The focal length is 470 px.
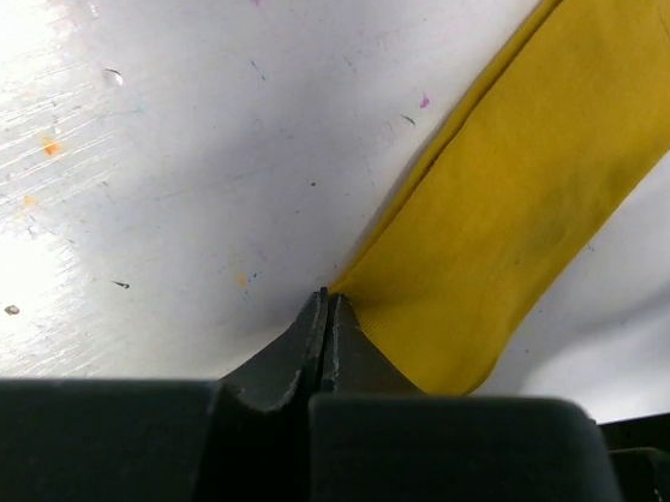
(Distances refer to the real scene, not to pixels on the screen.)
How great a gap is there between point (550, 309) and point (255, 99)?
5.96 inches

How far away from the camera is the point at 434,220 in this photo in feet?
0.499

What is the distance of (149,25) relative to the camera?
0.104 meters

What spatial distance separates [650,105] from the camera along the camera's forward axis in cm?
16.3

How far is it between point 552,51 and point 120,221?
13.6 centimetres

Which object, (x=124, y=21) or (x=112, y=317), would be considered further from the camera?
(x=112, y=317)

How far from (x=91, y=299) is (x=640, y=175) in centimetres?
19.8

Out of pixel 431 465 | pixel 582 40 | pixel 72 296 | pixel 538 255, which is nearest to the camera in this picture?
pixel 431 465

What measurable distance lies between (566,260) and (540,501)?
176 mm

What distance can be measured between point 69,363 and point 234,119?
0.081 meters

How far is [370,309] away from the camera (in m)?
0.158

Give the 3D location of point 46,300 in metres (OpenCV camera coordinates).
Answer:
(-0.074, 0.013, 0.122)

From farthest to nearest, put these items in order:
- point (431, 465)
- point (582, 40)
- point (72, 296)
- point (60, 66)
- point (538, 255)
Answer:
point (538, 255)
point (582, 40)
point (72, 296)
point (60, 66)
point (431, 465)

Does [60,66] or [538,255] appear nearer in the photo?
[60,66]

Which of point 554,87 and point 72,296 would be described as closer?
point 72,296

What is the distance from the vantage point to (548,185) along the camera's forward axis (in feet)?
0.534

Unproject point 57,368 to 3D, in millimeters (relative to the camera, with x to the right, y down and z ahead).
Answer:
(-76, 32, 131)

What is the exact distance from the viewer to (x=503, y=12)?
133mm

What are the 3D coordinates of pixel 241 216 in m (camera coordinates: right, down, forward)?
(-0.026, -0.009, 0.131)

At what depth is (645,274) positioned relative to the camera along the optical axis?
0.698 ft

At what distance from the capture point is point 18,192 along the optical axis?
10.9cm

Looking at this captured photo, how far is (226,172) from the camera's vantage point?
0.408 feet

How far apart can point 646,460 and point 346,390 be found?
0.256 ft
